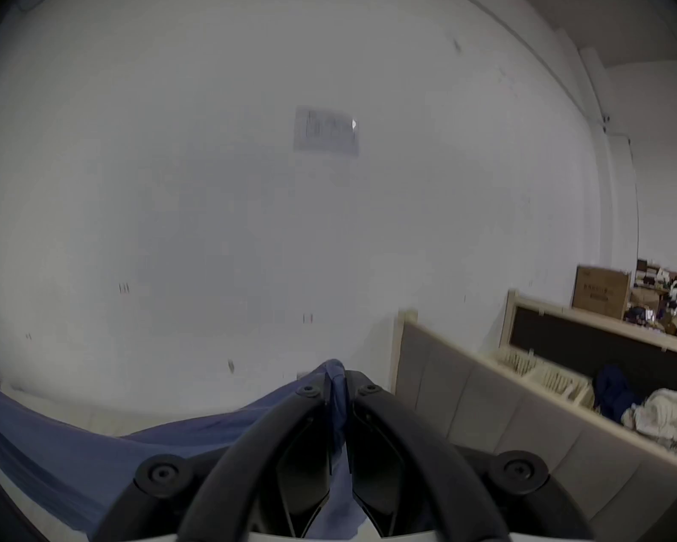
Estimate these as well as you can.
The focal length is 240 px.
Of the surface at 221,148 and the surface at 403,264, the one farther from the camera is the surface at 403,264.
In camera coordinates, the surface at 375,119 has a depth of 77.4 cm.
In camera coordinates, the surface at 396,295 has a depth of 91.3 cm.
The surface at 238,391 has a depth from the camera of 72.7 cm.
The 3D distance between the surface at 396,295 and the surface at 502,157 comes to 104.3 cm.
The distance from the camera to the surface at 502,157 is 107.7 cm.
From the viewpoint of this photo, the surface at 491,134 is 102.3 cm away.
